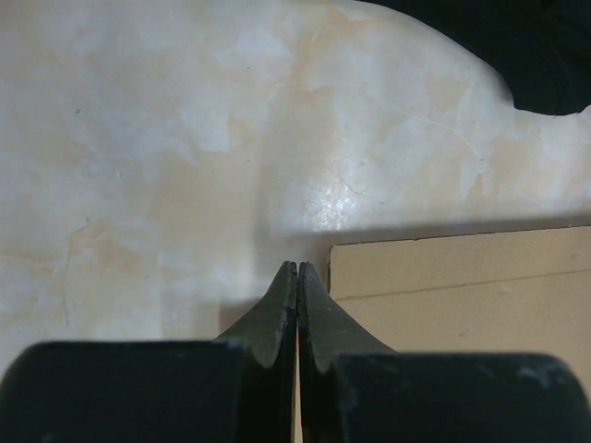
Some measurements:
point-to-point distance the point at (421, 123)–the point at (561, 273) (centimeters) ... 12
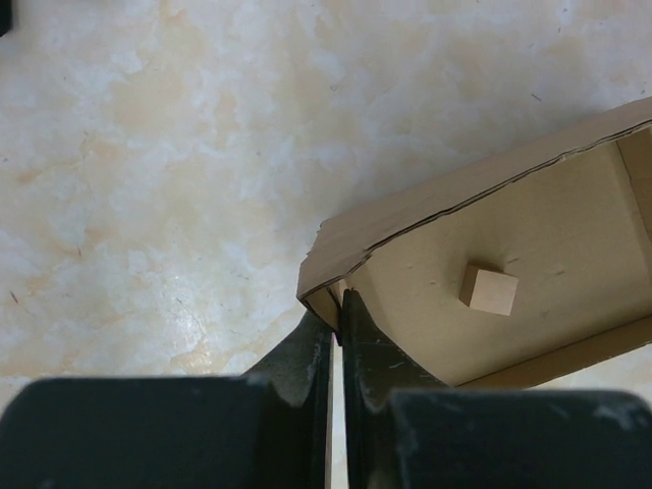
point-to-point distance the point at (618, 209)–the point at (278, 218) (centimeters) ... 21
